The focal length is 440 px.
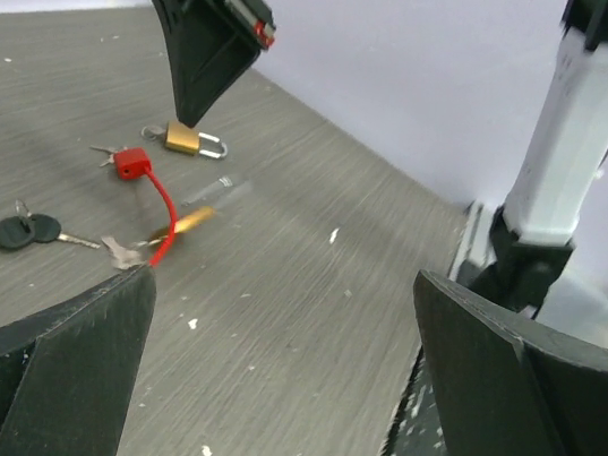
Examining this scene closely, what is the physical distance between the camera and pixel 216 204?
50.8 centimetres

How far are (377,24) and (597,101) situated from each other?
467 millimetres

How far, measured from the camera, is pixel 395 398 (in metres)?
0.421

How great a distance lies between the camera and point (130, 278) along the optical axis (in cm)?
12.6

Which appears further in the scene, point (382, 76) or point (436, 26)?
point (382, 76)

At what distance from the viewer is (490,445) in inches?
3.72

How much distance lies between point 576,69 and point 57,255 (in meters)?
0.458

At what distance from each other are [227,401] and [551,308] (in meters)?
0.536

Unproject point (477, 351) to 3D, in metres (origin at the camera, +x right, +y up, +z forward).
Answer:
(0.039, -0.028, 0.101)

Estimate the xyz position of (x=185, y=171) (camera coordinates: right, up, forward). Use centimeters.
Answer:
(-14.2, 6.7, 52.4)

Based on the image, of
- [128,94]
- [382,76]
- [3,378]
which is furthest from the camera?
[382,76]

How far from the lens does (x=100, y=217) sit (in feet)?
1.376

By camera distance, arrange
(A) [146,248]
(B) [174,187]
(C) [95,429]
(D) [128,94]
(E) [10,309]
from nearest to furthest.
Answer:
(C) [95,429], (E) [10,309], (A) [146,248], (B) [174,187], (D) [128,94]

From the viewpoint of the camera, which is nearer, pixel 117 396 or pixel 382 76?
pixel 117 396

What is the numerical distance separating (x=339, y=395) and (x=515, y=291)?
0.230 meters

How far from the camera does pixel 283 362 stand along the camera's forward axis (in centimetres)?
39.5

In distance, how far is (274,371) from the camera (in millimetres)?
384

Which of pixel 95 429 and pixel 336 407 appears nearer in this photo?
pixel 95 429

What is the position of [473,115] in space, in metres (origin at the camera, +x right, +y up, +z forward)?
(0.287, 0.190, 0.756)

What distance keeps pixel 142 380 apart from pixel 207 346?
0.202 feet

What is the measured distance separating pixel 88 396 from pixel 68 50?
0.643m

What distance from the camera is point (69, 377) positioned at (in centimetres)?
8.9

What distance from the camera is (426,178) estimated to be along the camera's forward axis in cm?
83.8
